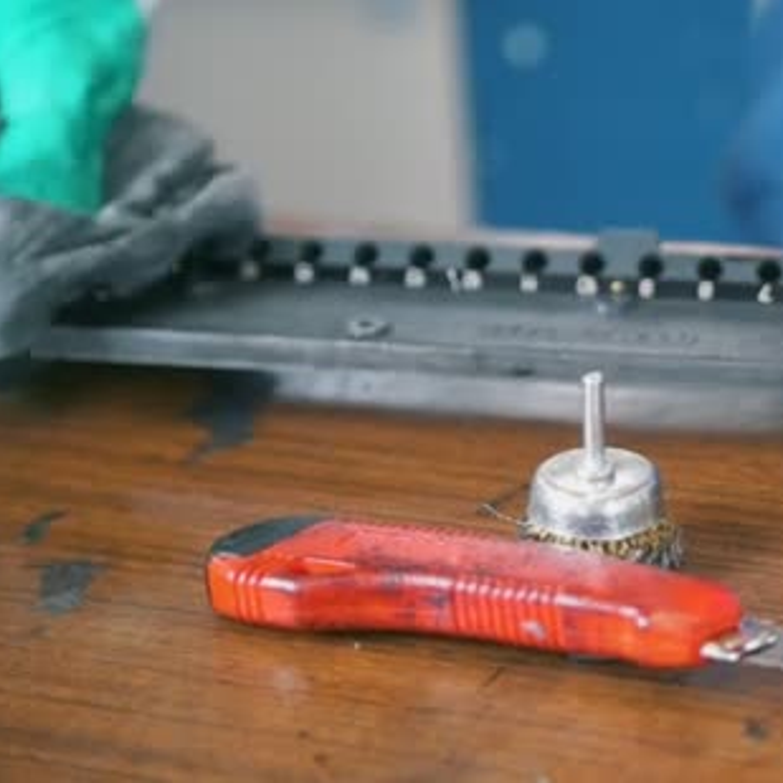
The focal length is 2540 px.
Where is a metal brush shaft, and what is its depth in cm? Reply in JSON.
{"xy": [594, 429], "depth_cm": 70.4}
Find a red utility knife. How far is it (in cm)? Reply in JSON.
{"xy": [510, 599], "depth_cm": 66.9}
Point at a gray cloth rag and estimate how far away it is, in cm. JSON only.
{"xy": [67, 247], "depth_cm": 84.3}
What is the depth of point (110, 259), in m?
0.84
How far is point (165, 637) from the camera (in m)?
0.70
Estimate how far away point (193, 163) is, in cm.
90.5
